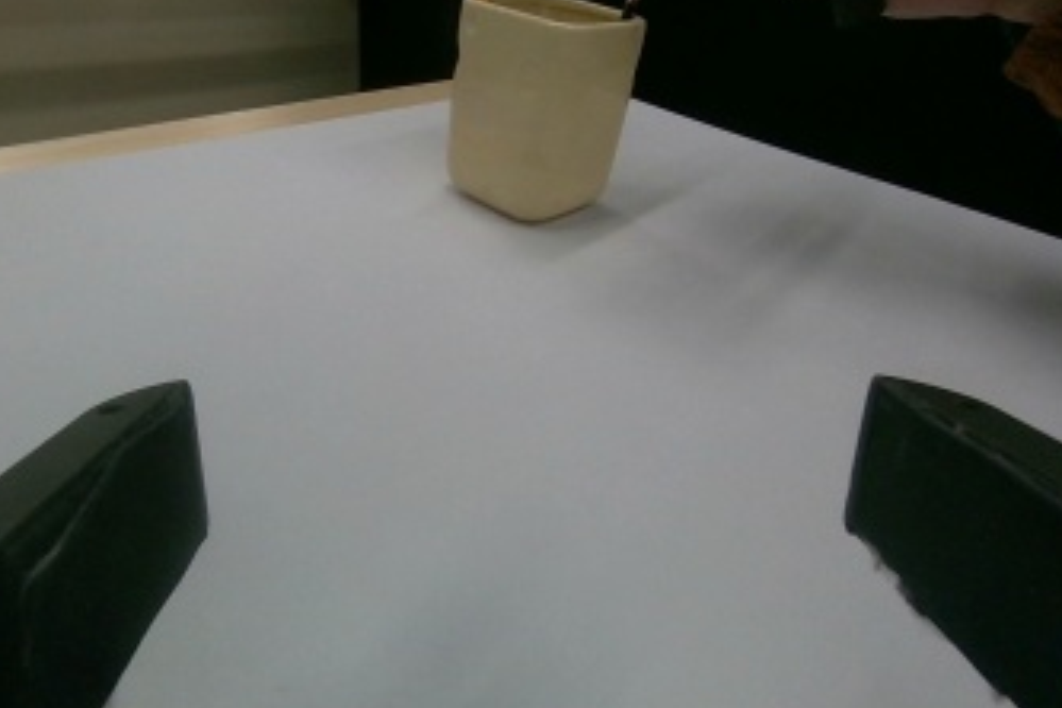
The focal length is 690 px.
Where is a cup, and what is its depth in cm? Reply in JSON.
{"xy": [543, 81], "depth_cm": 35.5}
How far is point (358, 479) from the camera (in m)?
0.229
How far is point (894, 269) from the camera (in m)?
0.414
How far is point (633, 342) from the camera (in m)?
0.317
